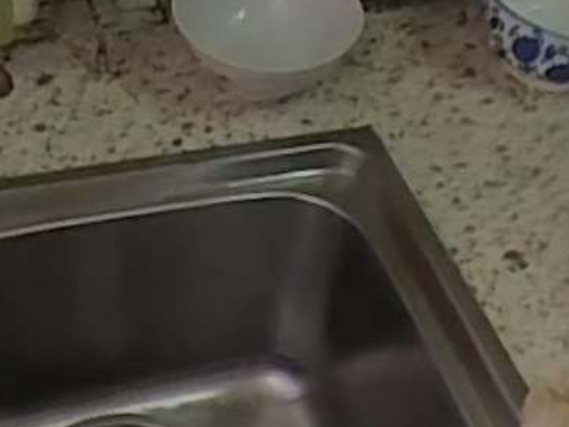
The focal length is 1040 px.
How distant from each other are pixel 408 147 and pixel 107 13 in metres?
0.25

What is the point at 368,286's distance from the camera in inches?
30.82

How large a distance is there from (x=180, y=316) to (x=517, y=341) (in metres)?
0.25

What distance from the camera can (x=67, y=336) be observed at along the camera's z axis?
72.4 cm

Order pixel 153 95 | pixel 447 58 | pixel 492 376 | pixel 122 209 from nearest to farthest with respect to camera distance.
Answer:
pixel 492 376, pixel 122 209, pixel 153 95, pixel 447 58

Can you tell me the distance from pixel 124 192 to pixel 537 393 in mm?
276

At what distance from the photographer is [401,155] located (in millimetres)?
721

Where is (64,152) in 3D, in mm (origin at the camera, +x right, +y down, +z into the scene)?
(-146, -40, 680)

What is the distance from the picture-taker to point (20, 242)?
64.9 cm

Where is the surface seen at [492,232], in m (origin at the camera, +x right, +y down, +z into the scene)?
(0.132, 0.012, 0.678)

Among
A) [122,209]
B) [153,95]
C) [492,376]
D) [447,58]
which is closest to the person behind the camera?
[492,376]

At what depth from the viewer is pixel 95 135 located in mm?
695

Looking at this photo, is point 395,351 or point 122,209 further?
point 395,351

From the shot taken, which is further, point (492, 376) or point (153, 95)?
point (153, 95)

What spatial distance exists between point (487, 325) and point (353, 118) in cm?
19.2

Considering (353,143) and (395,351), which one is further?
(395,351)

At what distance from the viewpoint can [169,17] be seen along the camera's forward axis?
2.451 feet

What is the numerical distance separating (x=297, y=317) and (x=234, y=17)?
0.23m

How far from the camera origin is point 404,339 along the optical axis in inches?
32.32

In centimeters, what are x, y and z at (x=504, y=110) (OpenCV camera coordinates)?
(15.9, -7.5, 76.9)

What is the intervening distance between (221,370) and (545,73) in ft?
1.05

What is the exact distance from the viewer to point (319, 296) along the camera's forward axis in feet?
2.55

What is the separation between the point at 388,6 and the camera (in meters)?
0.83
